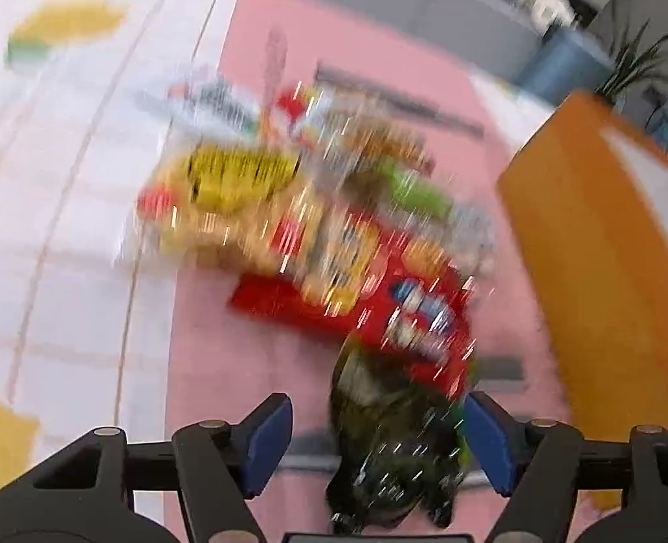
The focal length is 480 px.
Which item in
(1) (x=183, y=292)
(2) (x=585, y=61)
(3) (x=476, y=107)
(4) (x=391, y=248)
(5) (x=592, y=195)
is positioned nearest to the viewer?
(1) (x=183, y=292)

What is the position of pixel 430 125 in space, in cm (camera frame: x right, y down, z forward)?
(8.6, -13.4, 42.0)

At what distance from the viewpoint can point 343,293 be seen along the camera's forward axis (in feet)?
0.778

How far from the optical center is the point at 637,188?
0.265 metres

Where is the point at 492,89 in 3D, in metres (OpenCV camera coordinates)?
(0.195, -0.230, 0.553)

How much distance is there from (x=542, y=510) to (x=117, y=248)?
0.223 m

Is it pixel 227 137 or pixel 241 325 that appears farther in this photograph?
pixel 227 137

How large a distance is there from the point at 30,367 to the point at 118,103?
18.6cm

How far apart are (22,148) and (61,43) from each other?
0.121 meters

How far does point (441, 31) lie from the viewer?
144.5 centimetres

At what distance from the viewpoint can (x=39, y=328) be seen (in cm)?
18.9

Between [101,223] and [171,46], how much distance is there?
0.629 ft

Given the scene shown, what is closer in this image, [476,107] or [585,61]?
[476,107]

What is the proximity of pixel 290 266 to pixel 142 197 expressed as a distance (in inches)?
3.26

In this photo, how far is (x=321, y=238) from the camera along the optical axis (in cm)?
25.1

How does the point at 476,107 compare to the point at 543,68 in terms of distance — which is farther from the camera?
the point at 543,68

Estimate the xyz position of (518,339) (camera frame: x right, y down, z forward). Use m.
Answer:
(0.124, 0.045, 0.306)

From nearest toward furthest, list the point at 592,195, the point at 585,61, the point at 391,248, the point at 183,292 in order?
the point at 183,292
the point at 391,248
the point at 592,195
the point at 585,61

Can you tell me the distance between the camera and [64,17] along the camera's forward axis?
31.6 cm

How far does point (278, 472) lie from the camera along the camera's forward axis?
7.69 inches

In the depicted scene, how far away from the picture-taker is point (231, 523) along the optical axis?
6.4 cm

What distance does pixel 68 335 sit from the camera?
0.194 metres

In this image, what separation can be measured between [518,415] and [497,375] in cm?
2.8
